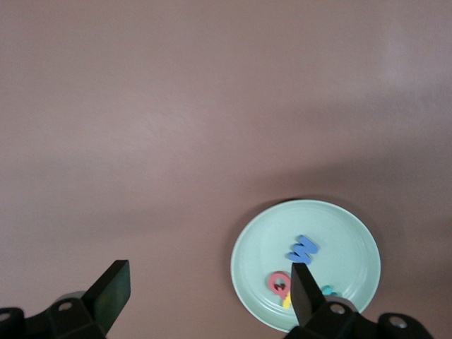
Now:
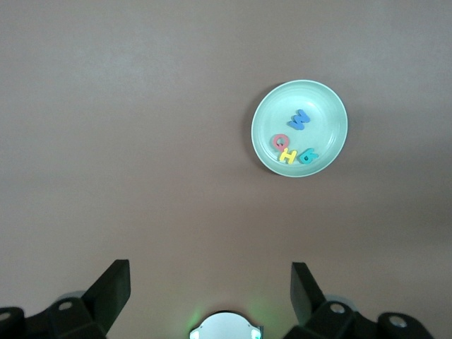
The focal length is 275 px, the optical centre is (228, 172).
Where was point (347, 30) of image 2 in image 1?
[352, 117]
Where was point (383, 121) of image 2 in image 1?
[439, 236]
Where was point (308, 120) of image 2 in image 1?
[316, 250]
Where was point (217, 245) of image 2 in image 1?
out of view
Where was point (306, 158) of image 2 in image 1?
hidden
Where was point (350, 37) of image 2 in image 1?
[360, 126]
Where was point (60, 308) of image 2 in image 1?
on the gripper
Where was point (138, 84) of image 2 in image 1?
[79, 226]
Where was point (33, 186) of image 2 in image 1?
out of view
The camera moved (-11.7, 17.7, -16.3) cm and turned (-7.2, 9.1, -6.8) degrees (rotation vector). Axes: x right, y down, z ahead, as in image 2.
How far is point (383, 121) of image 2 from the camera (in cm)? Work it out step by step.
Same point in image 1: (439, 236)
Lens distortion: small
Corrected for the turn = (439, 236) rotated by (7.2, -9.1, 6.8) degrees = (367, 215)
Parallax in y = 215 - 121 = 94 px
Pixels from centre = 215 - 172 = 43 px
Depth = (focal length * move down - pixels from centre * move ahead) / parallax = (275 * 17.7 - 43 * (-16.3)) / 94 = (4867.5 - (-700.9)) / 94 = 5568.4 / 94 = 59.2 cm
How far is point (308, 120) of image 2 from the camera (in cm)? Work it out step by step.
Same point in image 1: (316, 250)
Lens distortion: small
Corrected for the turn = (316, 250) rotated by (7.2, -9.1, 6.8) degrees = (261, 218)
Parallax in y = 218 - 120 = 98 px
Pixels from centre = 218 - 172 = 46 px
Depth = (focal length * move down - pixels from centre * move ahead) / parallax = (275 * 17.7 - 46 * (-16.3)) / 98 = (4867.5 - (-749.8)) / 98 = 5617.3 / 98 = 57.3 cm
